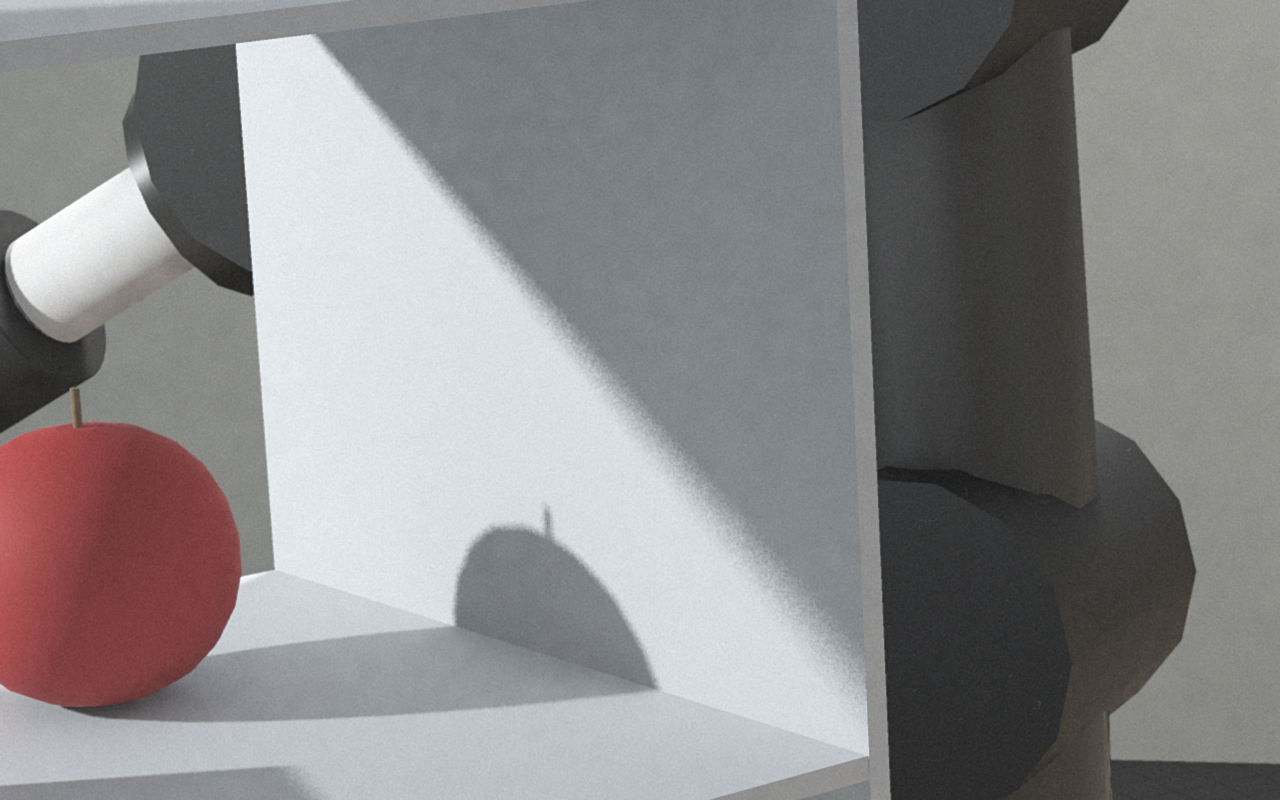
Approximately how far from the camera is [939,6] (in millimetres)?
1084

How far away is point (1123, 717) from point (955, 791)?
313.4 cm

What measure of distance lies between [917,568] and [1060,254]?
0.338 feet

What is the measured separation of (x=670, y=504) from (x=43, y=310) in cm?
41.5

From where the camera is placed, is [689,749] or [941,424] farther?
[941,424]

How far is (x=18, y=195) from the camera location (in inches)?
174.56

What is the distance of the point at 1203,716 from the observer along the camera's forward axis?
4202mm

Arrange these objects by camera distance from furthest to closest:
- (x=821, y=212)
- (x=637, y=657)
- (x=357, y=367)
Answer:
(x=357, y=367) → (x=637, y=657) → (x=821, y=212)

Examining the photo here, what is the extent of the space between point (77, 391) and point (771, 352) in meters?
0.19

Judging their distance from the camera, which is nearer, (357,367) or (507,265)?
(507,265)

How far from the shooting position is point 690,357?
3.077 feet

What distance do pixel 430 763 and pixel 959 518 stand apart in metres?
0.25

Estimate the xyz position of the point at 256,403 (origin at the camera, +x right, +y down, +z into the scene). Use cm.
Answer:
(-44.4, 0.4, 441.2)

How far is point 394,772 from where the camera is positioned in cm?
91.3

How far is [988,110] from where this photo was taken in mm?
1114

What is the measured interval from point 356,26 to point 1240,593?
3.46 metres

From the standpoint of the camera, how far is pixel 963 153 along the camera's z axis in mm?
1114

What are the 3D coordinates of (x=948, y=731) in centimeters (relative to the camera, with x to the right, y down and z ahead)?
(9.1, 9.8, 112.9)

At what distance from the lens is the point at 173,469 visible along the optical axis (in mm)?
969

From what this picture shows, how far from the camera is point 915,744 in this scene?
44.68 inches

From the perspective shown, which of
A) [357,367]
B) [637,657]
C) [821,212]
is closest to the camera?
[821,212]

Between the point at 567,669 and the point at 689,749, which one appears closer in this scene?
the point at 689,749

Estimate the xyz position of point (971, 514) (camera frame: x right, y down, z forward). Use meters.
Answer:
(0.097, 0.033, 1.112)
